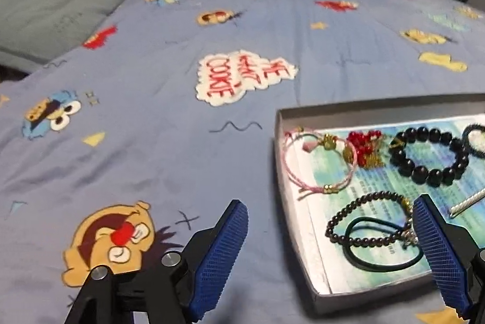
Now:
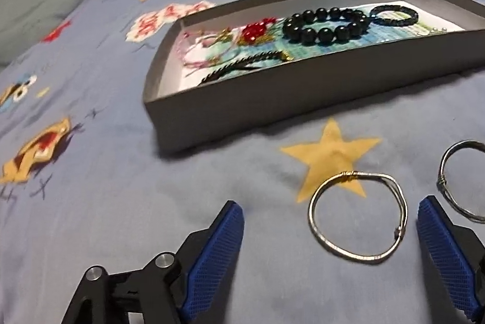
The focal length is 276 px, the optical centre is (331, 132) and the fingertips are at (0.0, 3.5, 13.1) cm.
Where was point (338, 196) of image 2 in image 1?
out of view
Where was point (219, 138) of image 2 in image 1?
[366, 305]
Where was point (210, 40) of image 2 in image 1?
[310, 141]
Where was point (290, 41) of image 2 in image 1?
[400, 172]
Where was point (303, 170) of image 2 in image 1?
out of view
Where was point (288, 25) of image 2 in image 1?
[394, 145]
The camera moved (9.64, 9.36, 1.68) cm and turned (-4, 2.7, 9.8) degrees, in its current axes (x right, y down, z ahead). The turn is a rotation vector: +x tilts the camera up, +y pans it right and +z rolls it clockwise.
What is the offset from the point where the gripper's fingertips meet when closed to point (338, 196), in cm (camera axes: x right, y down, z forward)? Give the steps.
Match in image 1: out of view, so can't triangulate
Estimated depth ~ 12.9 cm
Right of the camera = (x - centre x) * depth / focal length = (338 - 331) * 12.9 / 276 = 0.3 cm
Down from the camera = (y - centre y) * depth / focal length = (196 - 132) * 12.9 / 276 = 3.0 cm
Offset = (right, down, depth) - fingertips = (0.3, 3.0, 12.9) - (0.0, 3.5, 13.1) = (0.3, -0.5, -0.2) cm
Is that point where the fingertips would close? yes
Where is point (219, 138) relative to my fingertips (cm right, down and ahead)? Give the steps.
Match in image 1: (366, 305)
Lens distortion: too large to triangulate
Estimated depth ~ 14.7 cm
Right of the camera ~ -6.4 cm
Down from the camera ~ 0.3 cm
Offset = (right, down, depth) - fingertips = (-6.4, 0.3, 14.7) - (0.0, 3.5, 13.1) = (-6.4, -3.2, 1.6) cm
Is that point where the fingertips would close? no
